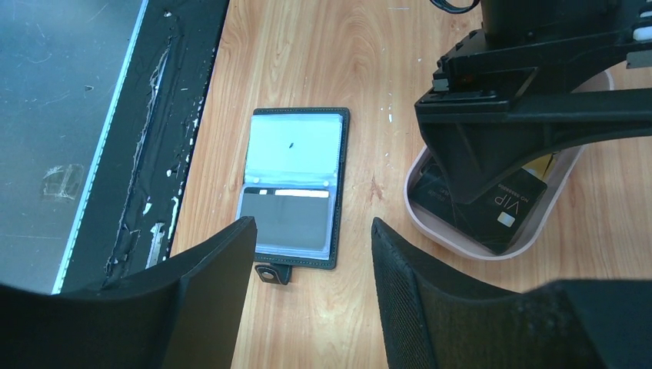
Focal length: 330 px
Taking its longest dimension, the card holder measures about 17cm.
A straight line from the black card at [490, 218] to the card holder at [293, 178] would be 18cm long.
The span of the card holder from edge to edge is 10cm.
Of the black card at [490, 218] and the card holder, the camera is closer to the black card.
